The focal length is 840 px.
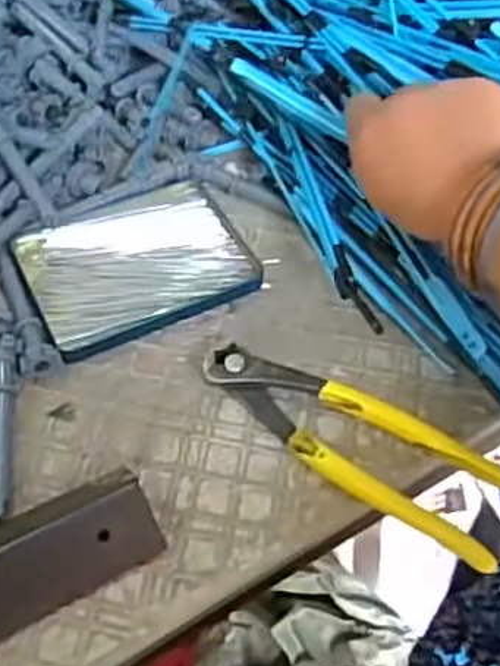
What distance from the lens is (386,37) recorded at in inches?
19.74

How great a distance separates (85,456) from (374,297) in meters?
0.184

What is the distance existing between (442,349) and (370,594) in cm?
52.5

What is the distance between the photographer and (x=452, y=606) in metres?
0.897

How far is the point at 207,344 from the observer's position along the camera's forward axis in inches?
18.48

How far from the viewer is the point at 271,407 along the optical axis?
1.459ft

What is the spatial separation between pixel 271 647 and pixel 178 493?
653mm

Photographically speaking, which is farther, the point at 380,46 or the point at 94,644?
the point at 380,46

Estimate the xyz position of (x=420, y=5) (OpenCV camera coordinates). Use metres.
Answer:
(0.103, -0.199, 0.500)

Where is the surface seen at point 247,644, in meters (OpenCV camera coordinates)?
(-0.005, 0.358, 1.025)

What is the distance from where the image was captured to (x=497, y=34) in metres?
0.505

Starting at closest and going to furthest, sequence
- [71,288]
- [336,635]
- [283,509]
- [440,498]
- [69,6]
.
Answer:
[283,509], [71,288], [69,6], [440,498], [336,635]

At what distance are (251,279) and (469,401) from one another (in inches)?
5.45

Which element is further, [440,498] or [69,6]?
[440,498]

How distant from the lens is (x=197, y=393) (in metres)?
0.450

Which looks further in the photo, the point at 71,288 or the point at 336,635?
the point at 336,635

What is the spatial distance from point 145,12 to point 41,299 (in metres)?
0.225

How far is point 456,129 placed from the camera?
1.328 ft

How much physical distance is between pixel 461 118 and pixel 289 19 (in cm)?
18.4

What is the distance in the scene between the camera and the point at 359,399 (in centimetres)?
44.1

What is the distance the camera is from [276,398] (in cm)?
45.4

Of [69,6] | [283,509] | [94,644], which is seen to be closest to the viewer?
[94,644]

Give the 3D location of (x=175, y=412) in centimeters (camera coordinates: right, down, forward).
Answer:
(-3.9, 4.1, 44.3)
